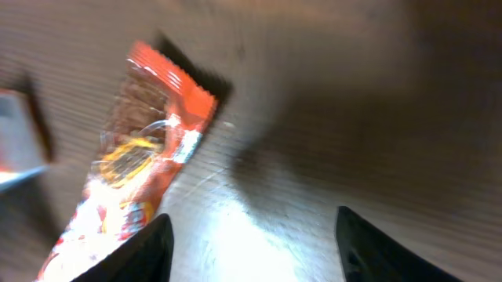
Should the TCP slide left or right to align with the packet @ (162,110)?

left

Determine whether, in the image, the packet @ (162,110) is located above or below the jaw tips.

Above

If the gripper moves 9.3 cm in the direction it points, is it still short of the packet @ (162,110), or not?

Nope

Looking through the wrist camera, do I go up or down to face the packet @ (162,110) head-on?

up

